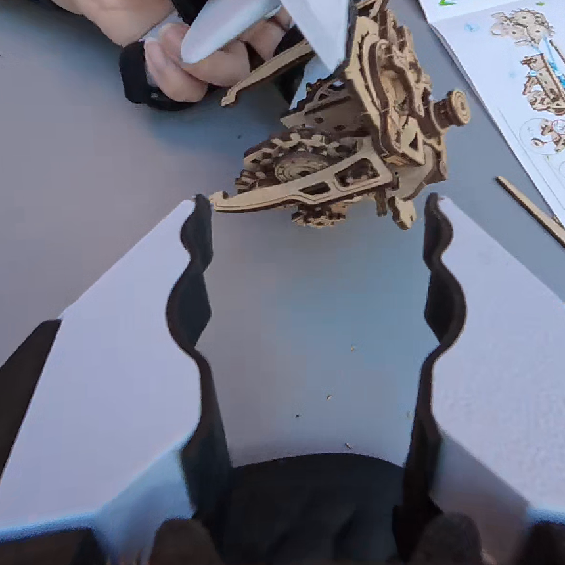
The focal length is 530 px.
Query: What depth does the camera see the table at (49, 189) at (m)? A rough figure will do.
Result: Around 0.26 m.
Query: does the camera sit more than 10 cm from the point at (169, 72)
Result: Yep.
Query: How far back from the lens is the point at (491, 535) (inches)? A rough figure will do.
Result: Around 3 in.
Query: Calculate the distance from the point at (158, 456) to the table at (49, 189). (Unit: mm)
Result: Around 220 mm.
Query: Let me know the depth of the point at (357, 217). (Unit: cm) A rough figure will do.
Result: Around 24 cm.
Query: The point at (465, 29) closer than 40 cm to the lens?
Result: Yep.
